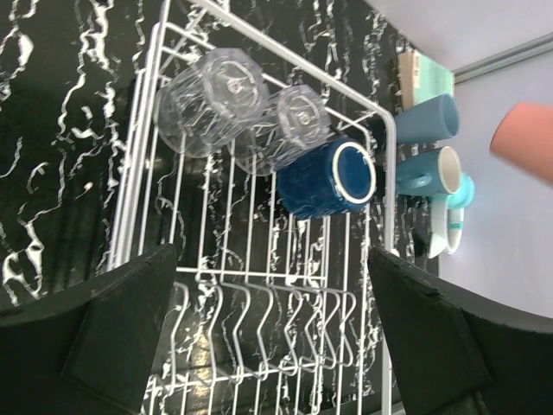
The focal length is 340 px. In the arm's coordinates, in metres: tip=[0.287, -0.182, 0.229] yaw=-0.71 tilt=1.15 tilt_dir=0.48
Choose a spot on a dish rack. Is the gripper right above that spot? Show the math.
Dish rack: at (320, 343)
Where the gripper would land: (122, 254)
Error right in the picture ≈ 0.273 m
Error up in the picture ≈ -0.119 m
Picture right, in the arm's axes = (cos(yaw), sin(yaw)) = (cos(-0.71), sin(-0.71)) = (0.758, -0.652)
Picture up, in the arm's axes = (-sin(yaw), cos(yaw)) = (0.652, 0.758)
Move = error right * picture right + error up * picture up = 0.273 * (0.758, -0.652) + (-0.119) * (0.652, 0.758) = (0.129, -0.268) m
Target = tip + move = (0.287, -0.182) + (0.129, -0.268) = (0.416, -0.450) m
Distance to move = sqrt(0.129^2 + (-0.268)^2) = 0.297 m
Lined up (within 0.02 m)? 0.297 >= 0.02, so no
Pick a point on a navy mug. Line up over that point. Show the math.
Navy mug: at (331, 181)
Where the gripper would land: (122, 254)
Error right in the picture ≈ 0.171 m
Error up in the picture ≈ 0.080 m
Picture right, in the arm's axes = (cos(yaw), sin(yaw)) = (cos(-0.71), sin(-0.71)) = (0.758, -0.652)
Picture up, in the arm's axes = (-sin(yaw), cos(yaw)) = (0.652, 0.758)
Move = error right * picture right + error up * picture up = 0.171 * (0.758, -0.652) + 0.080 * (0.652, 0.758) = (0.182, -0.051) m
Target = tip + move = (0.287, -0.182) + (0.182, -0.051) = (0.469, -0.233) m
Distance to move = sqrt(0.182^2 + (-0.051)^2) = 0.189 m
Lined up to begin with (within 0.02 m)? 0.189 >= 0.02, so no
